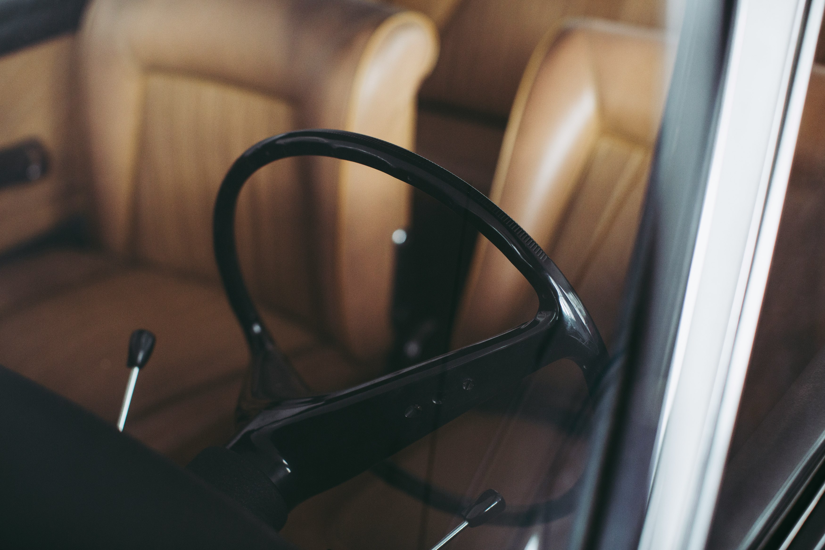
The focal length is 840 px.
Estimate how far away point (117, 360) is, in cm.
105.5
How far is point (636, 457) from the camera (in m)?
0.563
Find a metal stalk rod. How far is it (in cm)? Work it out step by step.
Position in the image: (135, 365)
Endpoints: (120, 430), (144, 331)
Apparent size = sqrt((144 - 120)**2 + (430 - 331)**2) = 102 px
Actual size ~ 9.0 cm
Depth = focal length * actual size / apparent size = 840 * 9.0 / 102 = 74.1 cm
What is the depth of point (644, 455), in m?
0.562
